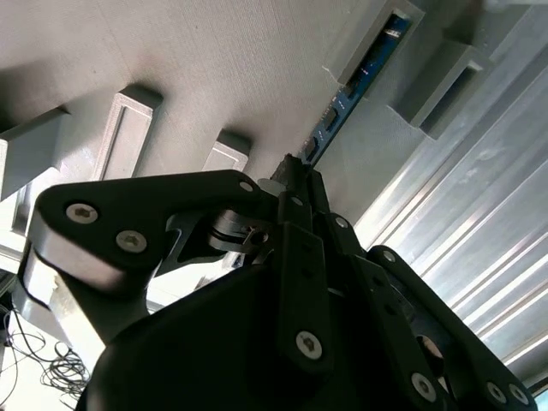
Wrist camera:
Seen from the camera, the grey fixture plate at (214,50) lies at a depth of 6 inches.
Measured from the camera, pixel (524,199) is 7 inches away.
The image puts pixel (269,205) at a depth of 5 inches.
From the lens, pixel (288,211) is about 4 inches away.
